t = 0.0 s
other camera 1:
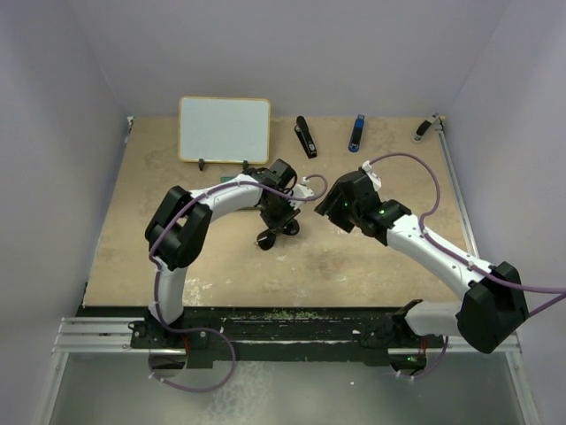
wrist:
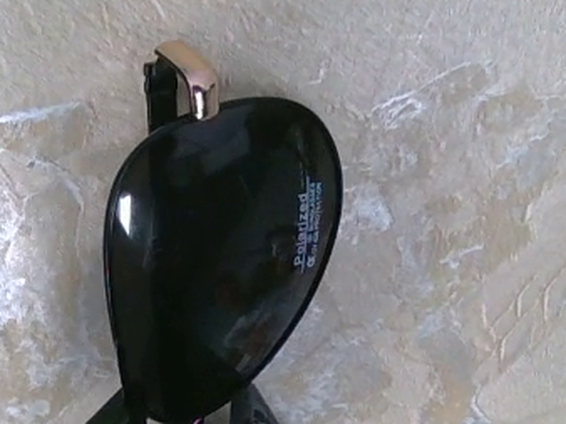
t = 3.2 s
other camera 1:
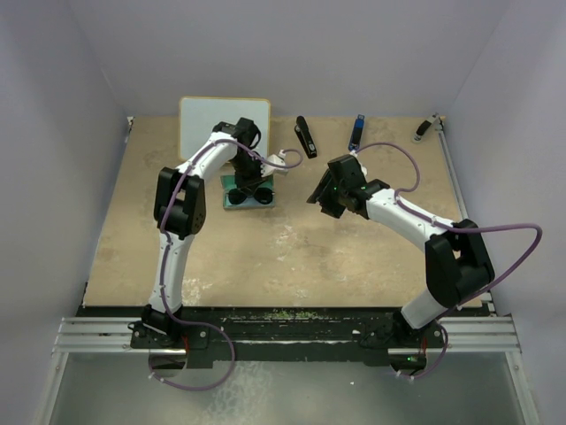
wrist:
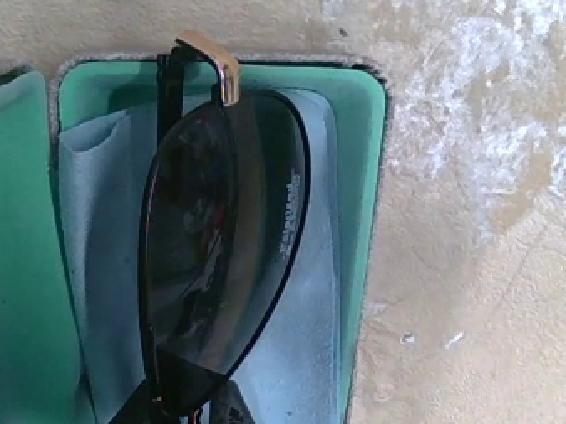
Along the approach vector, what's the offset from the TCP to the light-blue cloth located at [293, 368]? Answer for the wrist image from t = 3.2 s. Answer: 12mm or so.
